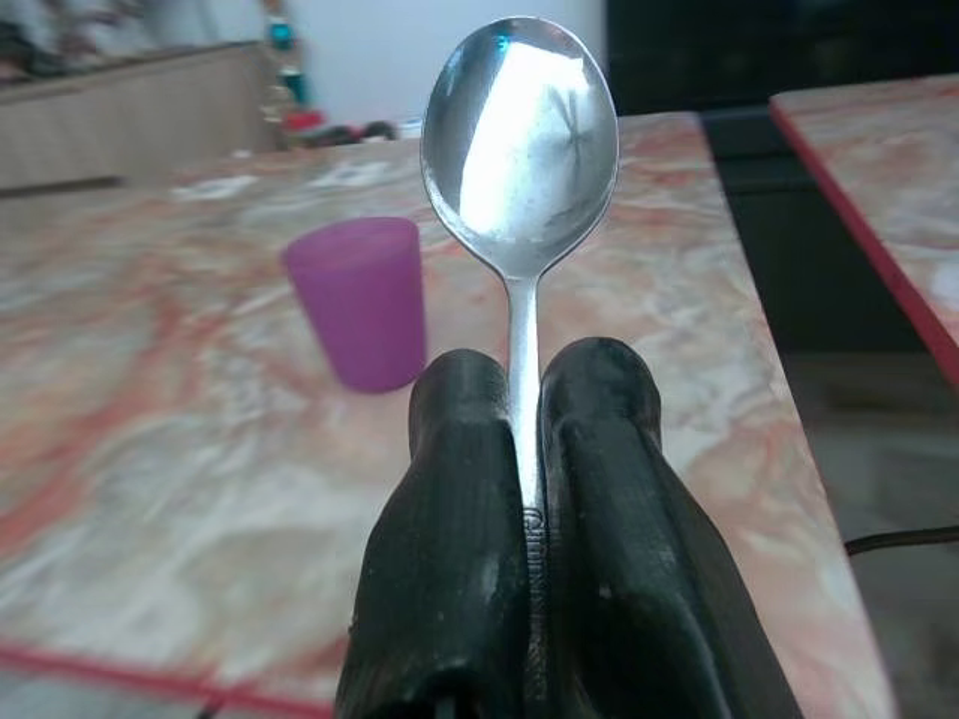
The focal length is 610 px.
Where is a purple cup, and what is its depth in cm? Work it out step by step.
Pixel: (357, 300)
Edge pixels: (306, 311), (422, 301)
Apparent size = √((422 − 306)² + (311 − 301)²) = 116 px
Real size ≈ 5.3 cm
Distance = focal length × real size / apparent size = 610 × 5.3 / 116 = 27.9 cm
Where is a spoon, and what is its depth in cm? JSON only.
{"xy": [522, 135], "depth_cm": 11.8}
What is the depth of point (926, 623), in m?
0.795
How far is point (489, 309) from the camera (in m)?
0.356
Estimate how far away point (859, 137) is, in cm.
51.9
